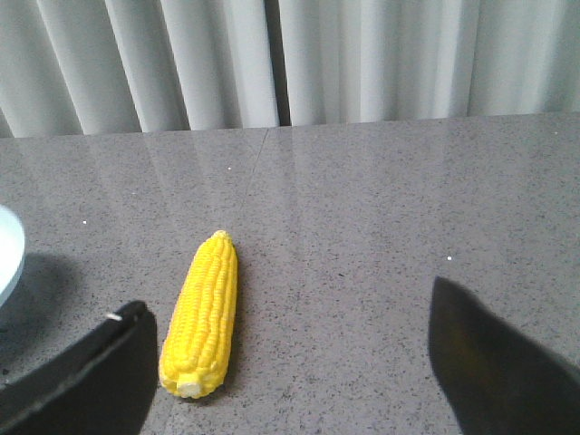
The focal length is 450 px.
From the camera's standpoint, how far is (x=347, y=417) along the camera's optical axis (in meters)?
0.312

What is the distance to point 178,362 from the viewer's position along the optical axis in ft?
1.020

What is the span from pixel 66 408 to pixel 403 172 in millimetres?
547

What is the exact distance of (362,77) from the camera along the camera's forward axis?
2.277 ft

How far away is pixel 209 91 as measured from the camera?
2.442ft

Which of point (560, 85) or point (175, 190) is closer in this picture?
point (175, 190)

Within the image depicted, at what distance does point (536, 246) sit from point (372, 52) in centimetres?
37.2

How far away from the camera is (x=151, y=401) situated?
0.364 feet

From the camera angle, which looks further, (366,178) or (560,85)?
(560,85)

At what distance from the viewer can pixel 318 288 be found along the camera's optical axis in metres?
0.420

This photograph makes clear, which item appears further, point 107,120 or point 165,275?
point 107,120

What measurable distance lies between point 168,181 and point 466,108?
1.551 ft

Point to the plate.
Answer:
[8,259]

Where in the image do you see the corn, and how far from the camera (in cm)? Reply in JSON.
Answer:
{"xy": [200, 313], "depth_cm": 34.1}

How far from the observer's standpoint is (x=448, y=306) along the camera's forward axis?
104mm

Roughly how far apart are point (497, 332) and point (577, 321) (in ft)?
1.110

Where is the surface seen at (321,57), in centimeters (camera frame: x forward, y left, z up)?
(69.9, -5.3, 23.3)

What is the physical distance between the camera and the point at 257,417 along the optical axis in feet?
1.046

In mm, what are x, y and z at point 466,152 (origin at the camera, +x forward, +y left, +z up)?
(608, -243, 73)
